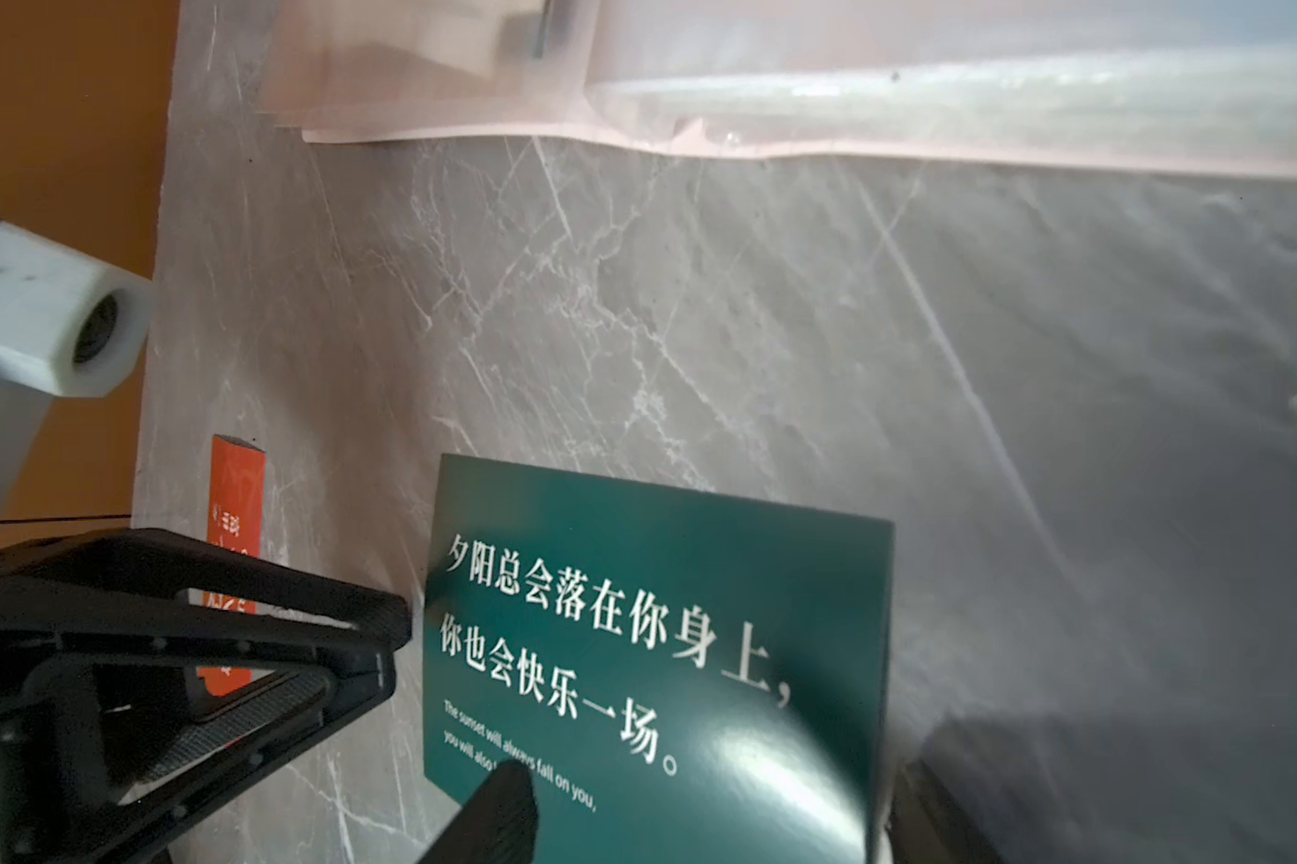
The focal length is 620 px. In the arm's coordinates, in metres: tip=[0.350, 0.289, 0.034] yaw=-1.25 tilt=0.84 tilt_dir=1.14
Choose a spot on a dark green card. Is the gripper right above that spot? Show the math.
Dark green card: pixel (656, 631)
Spot straight below the gripper: (787, 749)
Error right in the image ~ -0.033 m
Error up in the image ~ 0.015 m
Image right, in the arm's axes = (cos(yaw), sin(yaw)) = (cos(-1.25), sin(-1.25)) = (0.315, -0.949)
Image up, in the arm's axes = (-sin(yaw), cos(yaw)) = (0.949, 0.315)
Move = error right * image right + error up * image up = -0.033 * (0.315, -0.949) + 0.015 * (0.949, 0.315) = (0.004, 0.036) m
Target = tip + move = (0.350, 0.289) + (0.004, 0.036) = (0.354, 0.325) m
Distance to move = sqrt(0.004**2 + 0.036**2) = 0.036 m
Lined up (within 0.02 m)? 0.036 >= 0.02, so no
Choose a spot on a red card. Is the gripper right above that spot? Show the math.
Red card: pixel (238, 462)
Spot straight below the gripper: (787, 749)
Error right in the image ~ -0.320 m
Error up in the image ~ 0.054 m
Image right, in the arm's axes = (cos(yaw), sin(yaw)) = (cos(-1.25), sin(-1.25)) = (0.315, -0.949)
Image up, in the arm's axes = (-sin(yaw), cos(yaw)) = (0.949, 0.315)
Move = error right * image right + error up * image up = -0.320 * (0.315, -0.949) + 0.054 * (0.949, 0.315) = (-0.050, 0.321) m
Target = tip + move = (0.350, 0.289) + (-0.050, 0.321) = (0.300, 0.610) m
Distance to move = sqrt((-0.050)**2 + 0.321**2) = 0.325 m
Lined up (within 0.02 m)? 0.325 >= 0.02, so no
